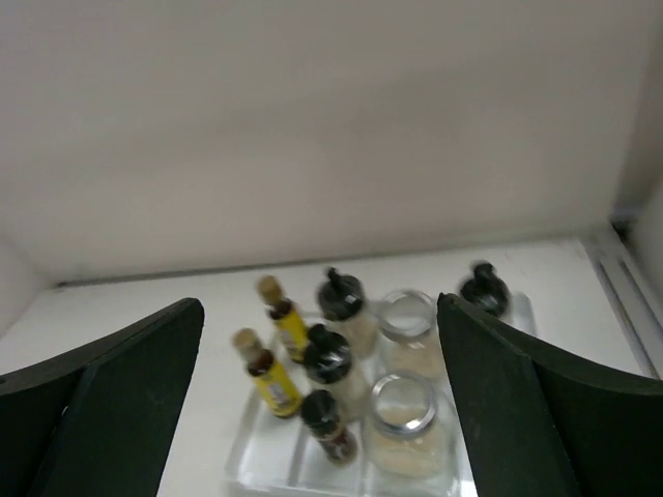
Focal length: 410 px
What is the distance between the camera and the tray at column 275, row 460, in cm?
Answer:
It's 48.6 centimetres away.
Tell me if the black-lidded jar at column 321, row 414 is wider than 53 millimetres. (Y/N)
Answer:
N.
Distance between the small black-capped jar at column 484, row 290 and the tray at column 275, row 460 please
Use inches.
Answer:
Roughly 12.4 inches.
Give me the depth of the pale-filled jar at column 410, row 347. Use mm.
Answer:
It's 459 millimetres away.
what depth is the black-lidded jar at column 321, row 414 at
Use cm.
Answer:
Maybe 40.2 centimetres.
